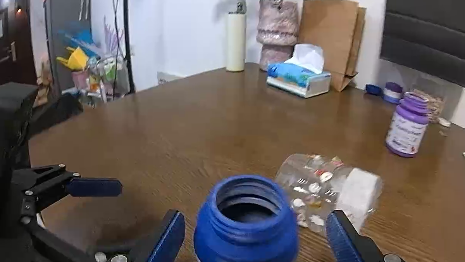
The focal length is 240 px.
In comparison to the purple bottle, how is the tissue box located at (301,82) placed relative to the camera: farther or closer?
farther
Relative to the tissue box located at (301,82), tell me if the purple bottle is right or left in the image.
right
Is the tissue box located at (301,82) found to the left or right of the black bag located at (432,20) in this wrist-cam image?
left
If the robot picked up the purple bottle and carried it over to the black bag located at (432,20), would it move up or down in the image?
up
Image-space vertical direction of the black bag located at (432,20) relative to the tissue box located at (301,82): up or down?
up
